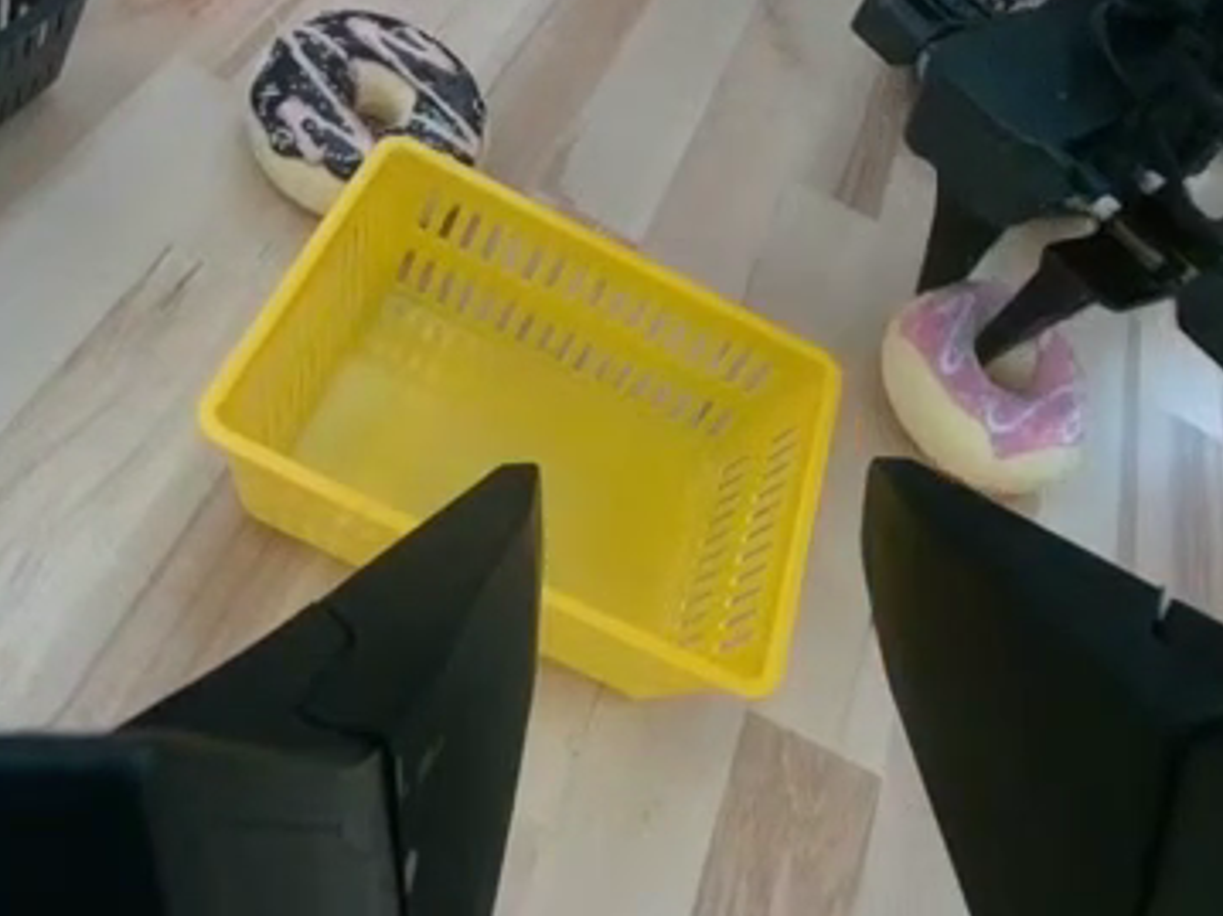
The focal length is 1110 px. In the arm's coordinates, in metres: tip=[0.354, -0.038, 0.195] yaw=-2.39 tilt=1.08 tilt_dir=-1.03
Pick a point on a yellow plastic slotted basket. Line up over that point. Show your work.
Yellow plastic slotted basket: pixel (468, 342)
Spot straight below the gripper: below the picture
Error right in the picture ≈ 0.011 m
Error up in the picture ≈ 0.168 m
Picture right, in the arm's axes = (cos(yaw), sin(yaw)) = (cos(-2.39), sin(-2.39)) = (-0.731, -0.683)
Picture up, in the arm's axes = (-sin(yaw), cos(yaw)) = (0.683, -0.731)
Move = error right × picture right + error up × picture up = 0.011 × (-0.731, -0.683) + 0.168 × (0.683, -0.731) = (0.107, -0.130) m
Goal = tip + move = (0.354, -0.038) + (0.107, -0.130) = (0.461, -0.168) m
Distance to move = √(0.107² + (-0.130)²) = 0.168 m
Lined up before the move (within 0.02 m)? 0.168 ≥ 0.02, so no
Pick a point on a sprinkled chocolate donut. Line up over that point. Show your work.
Sprinkled chocolate donut: pixel (362, 83)
Spot straight below the gripper: below the picture
Error right in the picture ≈ -0.041 m
Error up in the picture ≈ 0.246 m
Picture right, in the arm's axes = (cos(yaw), sin(yaw)) = (cos(-2.39), sin(-2.39)) = (-0.731, -0.683)
Picture up, in the arm's axes = (-sin(yaw), cos(yaw)) = (0.683, -0.731)
Move = error right × picture right + error up × picture up = -0.041 × (-0.731, -0.683) + 0.246 × (0.683, -0.731) = (0.198, -0.152) m
Goal = tip + move = (0.354, -0.038) + (0.198, -0.152) = (0.552, -0.190) m
Distance to move = √(0.198² + (-0.152)²) = 0.250 m
Lined up before the move (within 0.02 m)? 0.250 ≥ 0.02, so no
